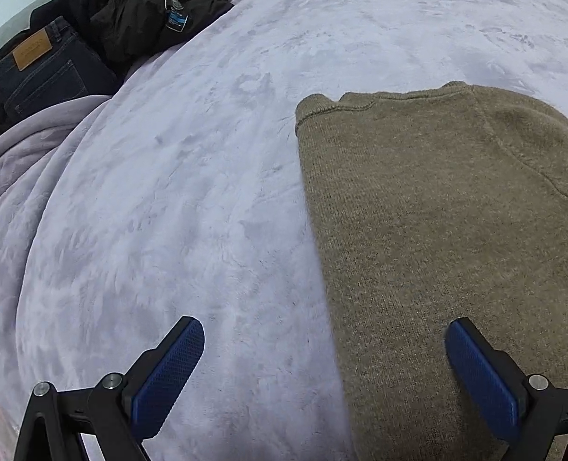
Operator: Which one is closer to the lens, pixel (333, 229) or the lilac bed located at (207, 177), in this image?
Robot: pixel (333, 229)
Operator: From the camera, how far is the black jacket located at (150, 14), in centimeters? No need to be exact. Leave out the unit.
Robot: 41
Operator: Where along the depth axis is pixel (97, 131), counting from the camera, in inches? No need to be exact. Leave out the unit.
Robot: 16
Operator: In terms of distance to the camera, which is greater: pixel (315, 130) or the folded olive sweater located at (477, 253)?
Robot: pixel (315, 130)
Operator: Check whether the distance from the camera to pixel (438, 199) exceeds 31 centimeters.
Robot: Nope.
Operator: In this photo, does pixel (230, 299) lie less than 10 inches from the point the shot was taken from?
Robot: Yep.
